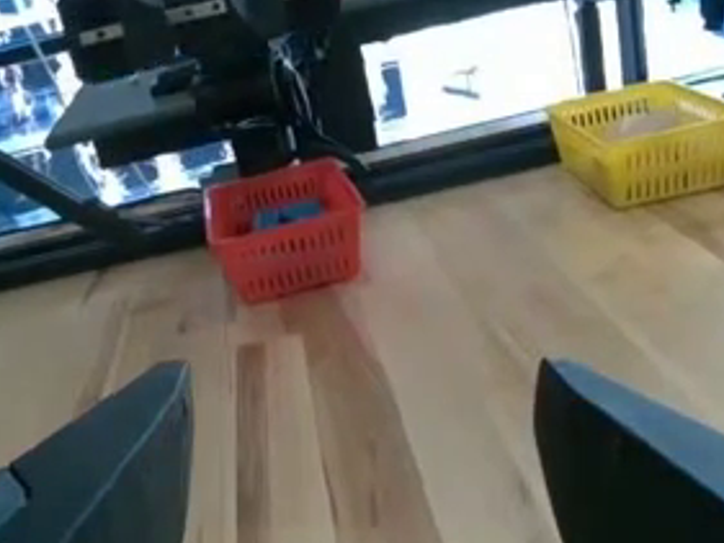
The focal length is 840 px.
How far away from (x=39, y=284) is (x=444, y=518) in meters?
0.51

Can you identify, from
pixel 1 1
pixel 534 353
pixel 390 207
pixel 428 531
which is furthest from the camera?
pixel 1 1

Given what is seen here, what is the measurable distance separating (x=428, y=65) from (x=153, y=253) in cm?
278.0

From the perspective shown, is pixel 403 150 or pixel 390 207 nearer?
pixel 390 207

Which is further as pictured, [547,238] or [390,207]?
[390,207]

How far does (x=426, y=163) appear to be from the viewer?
2.622 ft

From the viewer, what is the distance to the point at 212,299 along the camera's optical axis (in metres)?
0.63

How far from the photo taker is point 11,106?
3.46 metres

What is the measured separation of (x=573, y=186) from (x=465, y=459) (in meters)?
0.37

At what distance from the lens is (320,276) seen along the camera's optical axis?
0.61 metres

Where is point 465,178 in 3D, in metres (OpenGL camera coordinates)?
(0.093, 0.086, -0.778)

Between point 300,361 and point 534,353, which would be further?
point 300,361

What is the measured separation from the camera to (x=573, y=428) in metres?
0.10

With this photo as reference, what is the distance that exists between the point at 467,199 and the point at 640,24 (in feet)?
10.21

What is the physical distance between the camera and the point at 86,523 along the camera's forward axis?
0.07 metres

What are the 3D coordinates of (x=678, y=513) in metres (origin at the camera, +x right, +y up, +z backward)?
(0.028, -0.021, -0.076)

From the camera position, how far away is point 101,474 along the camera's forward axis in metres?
0.07

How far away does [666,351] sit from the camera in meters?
0.46

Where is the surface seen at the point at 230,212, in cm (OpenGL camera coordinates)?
(-11.2, 5.0, -69.9)

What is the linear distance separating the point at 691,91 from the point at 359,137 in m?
0.54

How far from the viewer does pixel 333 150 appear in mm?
763

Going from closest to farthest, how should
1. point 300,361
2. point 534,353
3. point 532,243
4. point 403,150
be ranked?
point 534,353 < point 300,361 < point 532,243 < point 403,150

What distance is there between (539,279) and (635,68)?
10.832 ft
